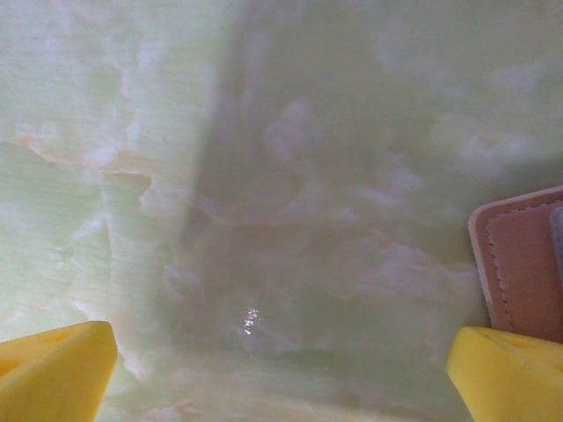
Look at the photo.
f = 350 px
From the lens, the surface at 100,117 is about 9.9 centimeters away.
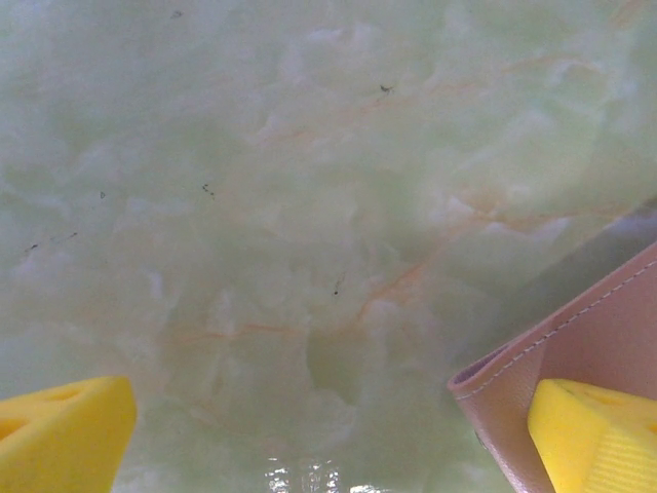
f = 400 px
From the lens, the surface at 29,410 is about 7.4 centimeters away.
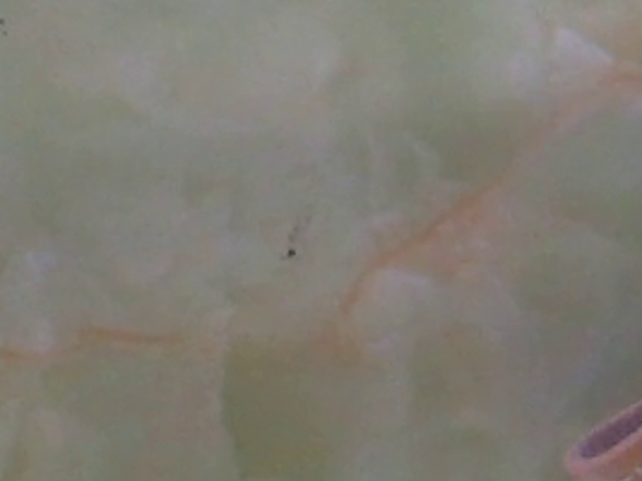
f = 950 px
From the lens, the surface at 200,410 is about 10.6 centimeters away.
